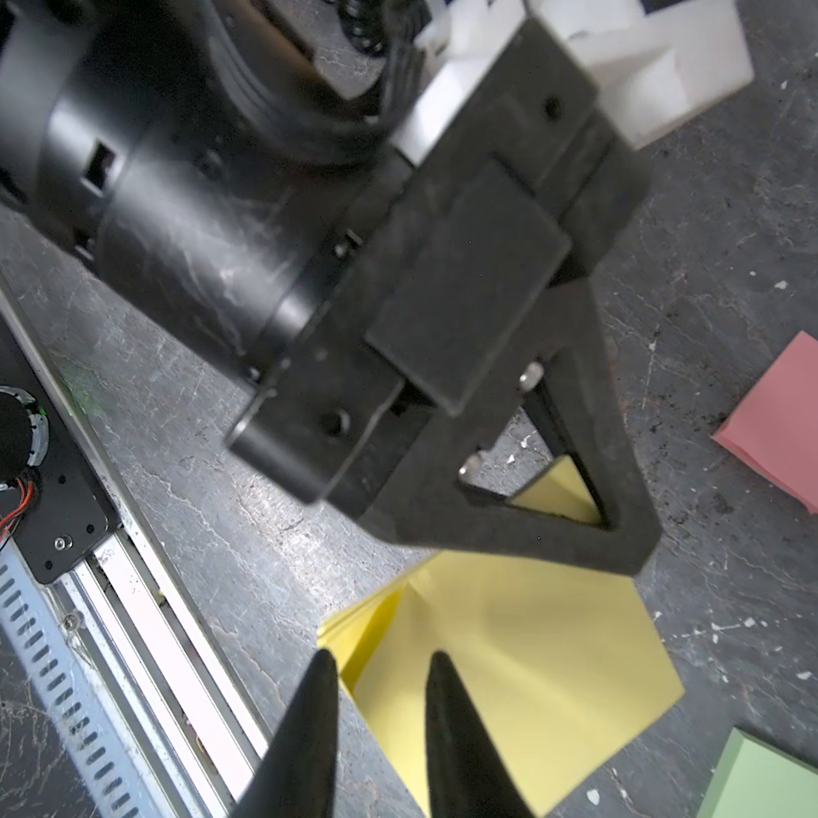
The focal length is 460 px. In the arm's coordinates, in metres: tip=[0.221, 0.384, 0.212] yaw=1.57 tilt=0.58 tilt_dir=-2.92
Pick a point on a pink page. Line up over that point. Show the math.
Pink page: pixel (816, 427)
Going straight down, the gripper lands at: (433, 530)
Offset right in the picture ≈ 0.219 m
Offset up in the picture ≈ 0.061 m
Picture right, in the arm's axes = (cos(yaw), sin(yaw)) = (cos(1.57), sin(1.57)) = (0.001, 1.000)
Picture up, in the arm's axes = (-sin(yaw), cos(yaw)) = (-1.000, 0.001)
Move = offset right · picture right + offset up · picture up = 0.219 · (0.001, 1.000) + 0.061 · (-1.000, 0.001) = (-0.061, 0.219) m
New position = tip + move = (0.221, 0.384) + (-0.061, 0.219) = (0.160, 0.603) m
Distance to move = √((-0.061)² + 0.219²) = 0.227 m
Lined up already (within 0.02 m)? 0.227 ≥ 0.02, so no
